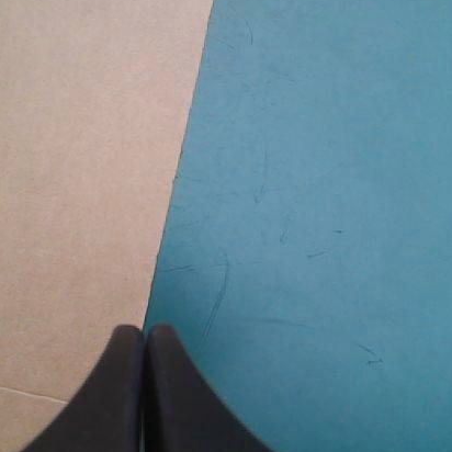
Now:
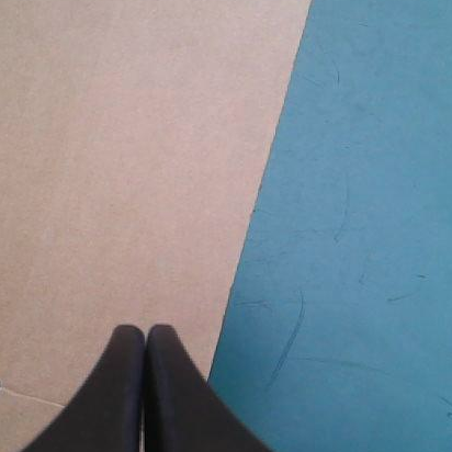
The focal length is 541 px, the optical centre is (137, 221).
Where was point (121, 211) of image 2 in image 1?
[41, 184]
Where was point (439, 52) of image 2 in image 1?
[348, 9]
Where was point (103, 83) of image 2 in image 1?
[15, 52]
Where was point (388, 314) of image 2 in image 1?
[309, 270]
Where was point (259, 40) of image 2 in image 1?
[172, 2]
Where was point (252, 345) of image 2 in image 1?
[180, 310]
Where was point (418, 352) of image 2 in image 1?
[338, 305]
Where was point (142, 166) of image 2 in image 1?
[60, 137]
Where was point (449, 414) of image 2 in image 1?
[368, 361]
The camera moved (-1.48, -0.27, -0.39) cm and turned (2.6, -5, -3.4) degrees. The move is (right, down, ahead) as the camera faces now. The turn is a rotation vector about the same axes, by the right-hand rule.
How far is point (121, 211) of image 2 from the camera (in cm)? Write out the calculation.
In image 1: (41, 184)
Lens distortion: small
Corrected for the turn = (41, 184) rotated by (-2.6, 5, 3.4) degrees = (91, 205)
Shift in x = 91 - 121 = -30 px
Pixels from centre = 91 - 137 = -46 px
Depth = (focal length * move right - pixels from centre * move ahead) / shift = (541 * (-1.48) - (-46) * (-0.39)) / (-30) = (-800.68 - 17.94) / (-30) = -818.62 / (-30) = 27.3 cm
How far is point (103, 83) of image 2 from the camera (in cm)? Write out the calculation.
In image 1: (15, 52)
Lens distortion: small
Corrected for the turn = (15, 52) rotated by (-2.6, 5, 3.4) degrees = (74, 76)
Shift in x = 74 - 103 = -29 px
Pixels from centre = 74 - 137 = -63 px
Depth = (focal length * move right - pixels from centre * move ahead) / shift = (541 * (-1.48) - (-63) * (-0.39)) / (-29) = (-800.68 - 24.57) / (-29) = -825.25 / (-29) = 28.5 cm
